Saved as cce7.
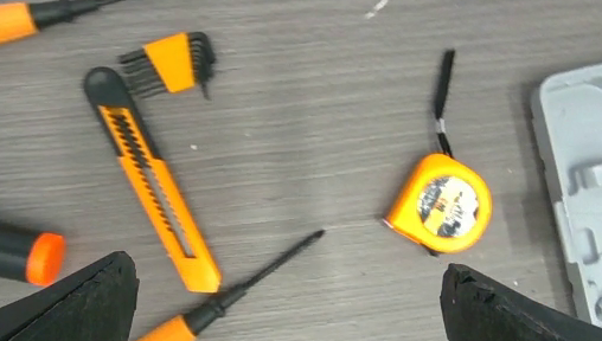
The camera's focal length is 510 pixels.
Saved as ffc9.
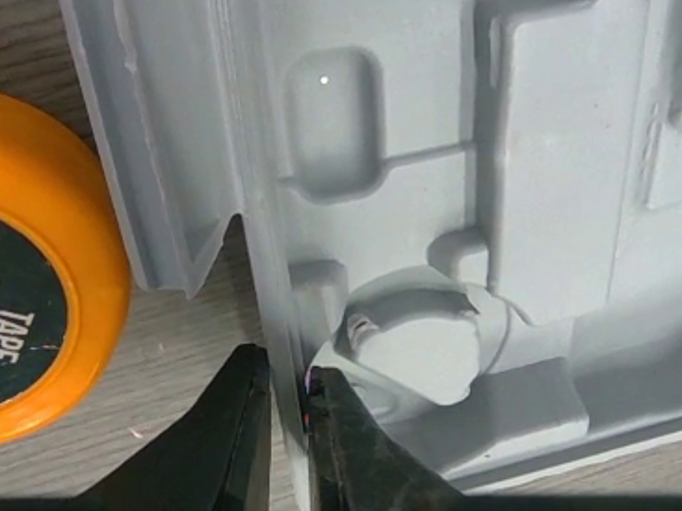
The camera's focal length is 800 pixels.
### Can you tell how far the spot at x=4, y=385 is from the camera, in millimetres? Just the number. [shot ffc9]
123

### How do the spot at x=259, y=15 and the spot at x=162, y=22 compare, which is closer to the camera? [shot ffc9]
spot at x=162, y=22

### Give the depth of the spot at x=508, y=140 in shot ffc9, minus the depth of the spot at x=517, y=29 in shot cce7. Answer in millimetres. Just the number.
-243

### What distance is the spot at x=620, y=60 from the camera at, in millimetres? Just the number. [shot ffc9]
124

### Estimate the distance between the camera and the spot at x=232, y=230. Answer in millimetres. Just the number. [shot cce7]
339

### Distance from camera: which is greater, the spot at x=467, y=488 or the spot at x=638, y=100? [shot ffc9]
spot at x=467, y=488

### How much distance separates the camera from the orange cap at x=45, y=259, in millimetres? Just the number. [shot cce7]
298

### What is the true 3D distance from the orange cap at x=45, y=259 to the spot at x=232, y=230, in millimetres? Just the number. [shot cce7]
114

